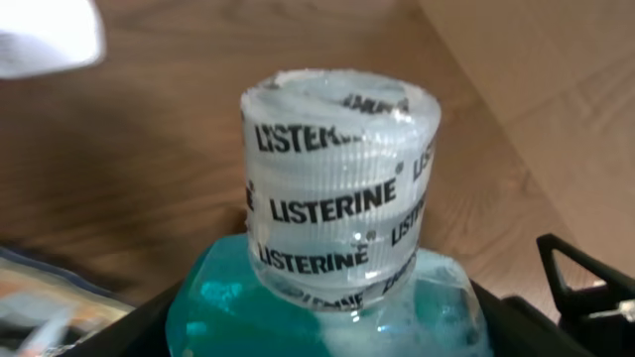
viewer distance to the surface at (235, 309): 0.075 m
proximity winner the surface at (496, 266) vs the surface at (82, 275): the surface at (82, 275)
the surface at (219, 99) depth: 0.372 m
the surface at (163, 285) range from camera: 0.269 m
